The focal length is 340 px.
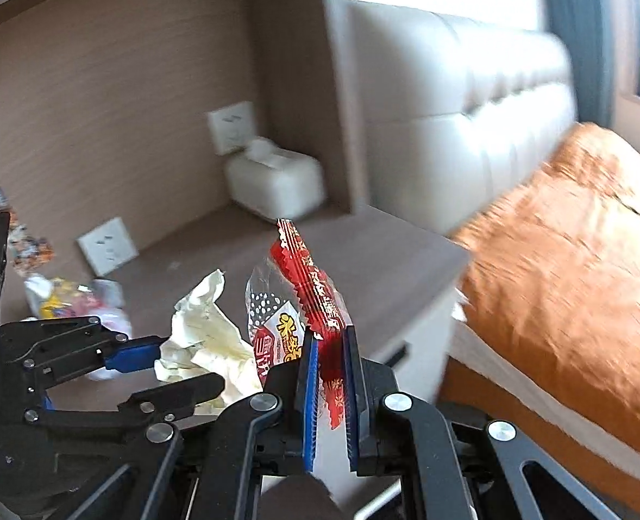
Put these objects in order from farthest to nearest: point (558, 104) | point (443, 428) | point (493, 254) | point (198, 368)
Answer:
1. point (558, 104)
2. point (493, 254)
3. point (198, 368)
4. point (443, 428)

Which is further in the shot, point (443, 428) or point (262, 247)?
point (262, 247)

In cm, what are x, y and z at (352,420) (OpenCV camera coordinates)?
(0.8, 3.9, 7.4)

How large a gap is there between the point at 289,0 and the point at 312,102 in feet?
0.570

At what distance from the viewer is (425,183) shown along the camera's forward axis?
69.8cm

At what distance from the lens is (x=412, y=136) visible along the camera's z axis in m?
0.652

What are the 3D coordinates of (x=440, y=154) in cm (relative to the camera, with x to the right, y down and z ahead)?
(26.6, -23.4, 68.2)

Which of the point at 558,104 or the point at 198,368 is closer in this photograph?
the point at 198,368

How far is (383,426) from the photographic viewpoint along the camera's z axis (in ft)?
0.237

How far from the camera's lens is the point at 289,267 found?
0.127m

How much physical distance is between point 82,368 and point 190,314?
3.06 inches

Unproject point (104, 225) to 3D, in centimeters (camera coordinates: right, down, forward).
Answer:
(-37.3, -5.8, 48.7)

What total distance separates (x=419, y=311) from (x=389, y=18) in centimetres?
59.9

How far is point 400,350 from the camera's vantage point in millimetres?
416

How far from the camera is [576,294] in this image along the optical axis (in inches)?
24.78

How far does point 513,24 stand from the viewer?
1.065 m

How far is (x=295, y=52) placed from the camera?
0.443 metres

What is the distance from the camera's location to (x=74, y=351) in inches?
5.74

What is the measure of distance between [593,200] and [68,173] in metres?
1.508

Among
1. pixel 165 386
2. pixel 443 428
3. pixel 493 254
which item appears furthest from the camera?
pixel 493 254

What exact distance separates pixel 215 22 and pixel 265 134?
250 millimetres

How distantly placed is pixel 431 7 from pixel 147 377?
1.127 meters
